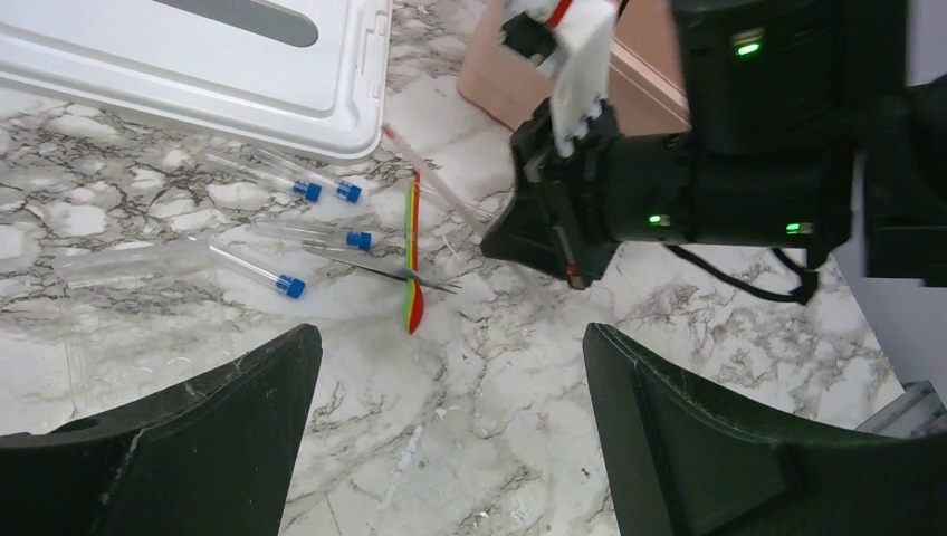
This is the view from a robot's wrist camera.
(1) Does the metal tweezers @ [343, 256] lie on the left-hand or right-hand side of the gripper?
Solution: left
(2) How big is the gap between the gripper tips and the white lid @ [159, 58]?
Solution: 33.8 centimeters
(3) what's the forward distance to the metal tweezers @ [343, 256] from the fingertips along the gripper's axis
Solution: 16.3 centimeters
